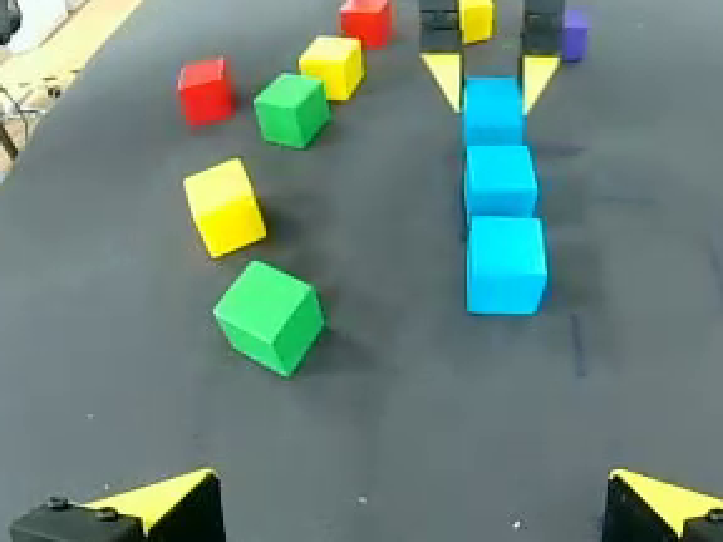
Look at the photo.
Do you think the blue cube at <503, 247> or the red cube at <362, 16> is closer to the camera?
The blue cube.
Measured side to side, is the blue cube at <503, 247> larger than 7 centimetres? (Y/N)
N.
